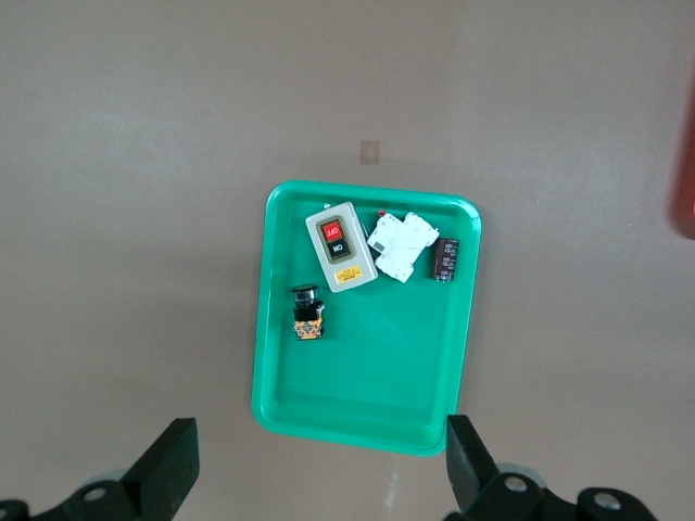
### How long is a straight line from the fingertips to the green tray seen at (375, 385)?
[A] 60.8 cm
[B] 18.5 cm
[C] 40.9 cm
[D] 27.5 cm
C

